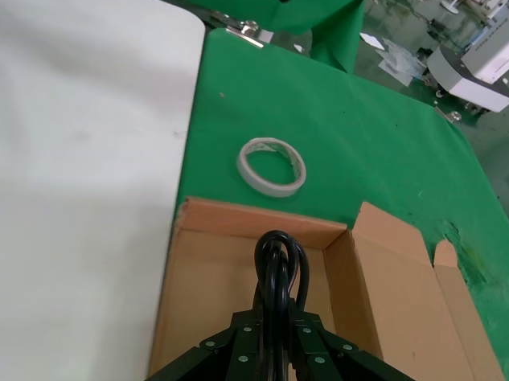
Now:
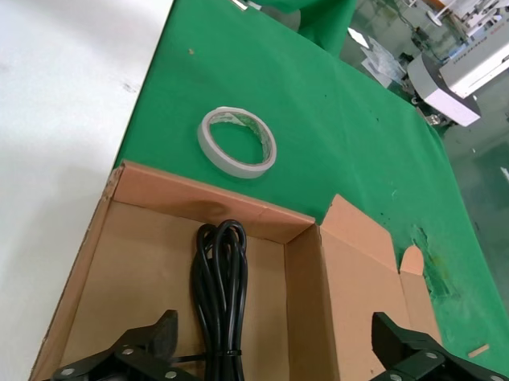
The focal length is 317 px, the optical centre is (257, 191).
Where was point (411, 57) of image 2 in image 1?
[429, 50]
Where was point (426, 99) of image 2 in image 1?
[451, 90]
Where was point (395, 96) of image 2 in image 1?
[412, 100]
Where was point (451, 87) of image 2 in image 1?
[476, 74]
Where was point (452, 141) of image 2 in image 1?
[486, 129]
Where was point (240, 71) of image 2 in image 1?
[265, 104]
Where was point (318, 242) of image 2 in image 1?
[352, 245]
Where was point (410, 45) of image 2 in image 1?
[427, 38]
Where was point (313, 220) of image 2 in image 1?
[345, 226]
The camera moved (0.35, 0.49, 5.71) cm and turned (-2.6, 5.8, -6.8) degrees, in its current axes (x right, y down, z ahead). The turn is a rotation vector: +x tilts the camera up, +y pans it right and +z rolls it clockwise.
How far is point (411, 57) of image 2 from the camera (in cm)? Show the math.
Match in image 1: (429, 50)
Lens distortion: small
Corrected for the turn = (429, 50) rotated by (2.6, -5.8, 6.8) degrees = (408, 59)
Shift in x = 408 − 411 = -3 px, too small to triangulate
Depth by eye ≈ 354.5 cm
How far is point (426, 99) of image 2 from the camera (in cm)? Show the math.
Match in image 1: (451, 90)
Lens distortion: small
Corrected for the turn = (451, 90) rotated by (2.6, -5.8, 6.8) degrees = (422, 101)
Shift in x = 422 − 426 = -4 px, too small to triangulate
Depth by eye ≈ 270.2 cm
